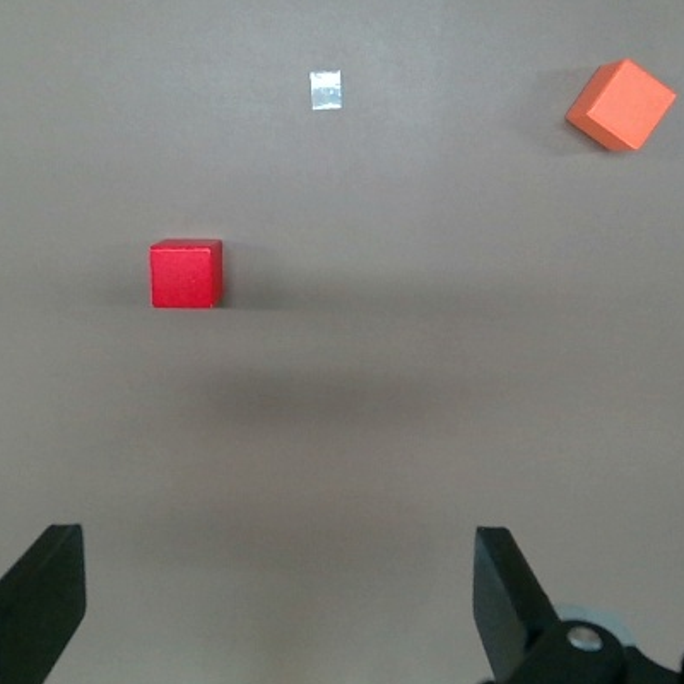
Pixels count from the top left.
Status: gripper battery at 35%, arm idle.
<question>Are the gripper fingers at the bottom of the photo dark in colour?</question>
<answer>Yes, they are.</answer>
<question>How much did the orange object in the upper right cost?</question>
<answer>Can't tell from the photo.</answer>
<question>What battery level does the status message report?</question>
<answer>The gripper battery is at 35%.</answer>
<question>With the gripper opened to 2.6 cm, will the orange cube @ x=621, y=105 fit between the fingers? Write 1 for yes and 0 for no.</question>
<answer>0</answer>
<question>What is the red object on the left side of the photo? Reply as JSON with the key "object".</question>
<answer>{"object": "cube"}</answer>
